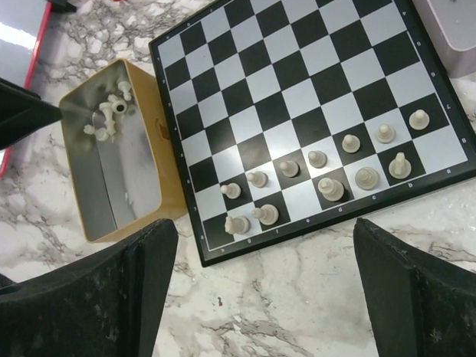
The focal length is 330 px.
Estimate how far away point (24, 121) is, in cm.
32.3
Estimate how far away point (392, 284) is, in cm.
10.1
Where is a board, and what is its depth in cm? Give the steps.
Position in the image: (288, 71)
Edge pixels: (173, 145), (437, 58)
Size in pixels = sqrt((437 - 173)^2 + (145 - 58)^2) = 278 px
Actual size ≈ 28.0 cm
Depth = focal length * actual size / size in pixels = 330 * 28.0 / 278 = 33.2 cm
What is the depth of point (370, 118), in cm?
29.9
